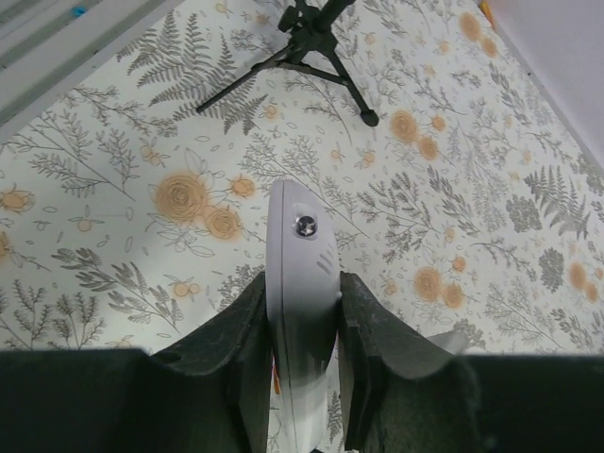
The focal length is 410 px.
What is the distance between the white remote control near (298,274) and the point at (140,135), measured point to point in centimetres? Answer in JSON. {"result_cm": 28.8}
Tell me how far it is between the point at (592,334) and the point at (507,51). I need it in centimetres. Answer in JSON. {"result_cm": 43.2}
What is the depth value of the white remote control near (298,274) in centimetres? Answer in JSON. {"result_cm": 10.5}
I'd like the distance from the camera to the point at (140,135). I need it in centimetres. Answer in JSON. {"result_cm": 34.4}
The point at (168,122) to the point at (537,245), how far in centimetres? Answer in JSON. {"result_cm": 49.3}
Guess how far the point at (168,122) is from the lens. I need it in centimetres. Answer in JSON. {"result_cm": 35.6}
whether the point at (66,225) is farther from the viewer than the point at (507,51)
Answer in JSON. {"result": false}
